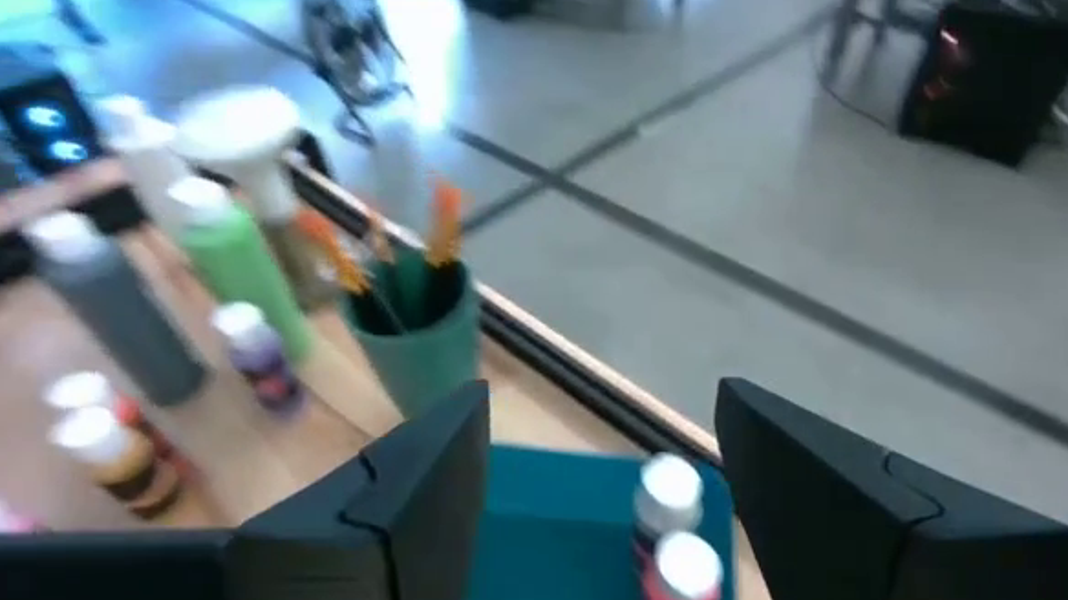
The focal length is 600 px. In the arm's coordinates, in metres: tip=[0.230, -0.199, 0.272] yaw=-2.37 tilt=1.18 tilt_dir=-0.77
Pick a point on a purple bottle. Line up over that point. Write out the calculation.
Purple bottle: at (240, 322)
Spot straight below the gripper: below the picture
Error right in the picture ≈ -0.235 m
Error up in the picture ≈ 0.213 m
Picture right, in the arm's axes = (cos(yaw), sin(yaw)) = (cos(-2.37), sin(-2.37)) = (-0.717, -0.697)
Picture up, in the arm's axes = (-sin(yaw), cos(yaw)) = (0.697, -0.717)
Move = error right × picture right + error up × picture up = -0.235 × (-0.717, -0.697) + 0.213 × (0.697, -0.717) = (0.317, 0.011) m
New position = tip + move = (0.230, -0.199) + (0.317, 0.011) = (0.547, -0.188) m
Length of the move = √(0.317² + 0.011²) = 0.317 m
Lined up already (within 0.02 m)? 0.317 ≥ 0.02, so no
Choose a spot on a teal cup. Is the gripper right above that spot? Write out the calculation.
Teal cup: at (410, 319)
Spot straight below the gripper: below the picture
Error right in the picture ≈ -0.129 m
Error up in the picture ≈ 0.233 m
Picture right, in the arm's axes = (cos(yaw), sin(yaw)) = (cos(-2.37), sin(-2.37)) = (-0.717, -0.697)
Picture up, in the arm's axes = (-sin(yaw), cos(yaw)) = (0.697, -0.717)
Move = error right × picture right + error up × picture up = -0.129 × (-0.717, -0.697) + 0.233 × (0.697, -0.717) = (0.255, -0.077) m
New position = tip + move = (0.230, -0.199) + (0.255, -0.077) = (0.485, -0.276) m
Length of the move = √(0.255² + (-0.077)²) = 0.266 m
Lined up (within 0.02 m)? 0.266 ≥ 0.02, so no
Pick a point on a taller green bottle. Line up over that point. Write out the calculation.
Taller green bottle: at (224, 246)
Spot straight below the gripper: below the picture
Error right in the picture ≈ -0.249 m
Error up in the picture ≈ 0.255 m
Picture right, in the arm's axes = (cos(yaw), sin(yaw)) = (cos(-2.37), sin(-2.37)) = (-0.717, -0.697)
Picture up, in the arm's axes = (-sin(yaw), cos(yaw)) = (0.697, -0.717)
Move = error right × picture right + error up × picture up = -0.249 × (-0.717, -0.697) + 0.255 × (0.697, -0.717) = (0.356, -0.009) m
New position = tip + move = (0.230, -0.199) + (0.356, -0.009) = (0.586, -0.208) m
Length of the move = √(0.356² + (-0.009)²) = 0.356 m
Lined up already (within 0.02 m)? 0.356 ≥ 0.02, so no
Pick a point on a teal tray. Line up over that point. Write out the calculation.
Teal tray: at (553, 577)
Spot straight below the gripper: below the picture
Error right in the picture ≈ -0.034 m
Error up in the picture ≈ 0.088 m
Picture right, in the arm's axes = (cos(yaw), sin(yaw)) = (cos(-2.37), sin(-2.37)) = (-0.717, -0.697)
Picture up, in the arm's axes = (-sin(yaw), cos(yaw)) = (0.697, -0.717)
Move = error right × picture right + error up × picture up = -0.034 × (-0.717, -0.697) + 0.088 × (0.697, -0.717) = (0.086, -0.039) m
New position = tip + move = (0.230, -0.199) + (0.086, -0.039) = (0.316, -0.238) m
Length of the move = √(0.086² + (-0.039)²) = 0.094 m
Lined up already (within 0.02 m)? 0.094 ≥ 0.02, so no
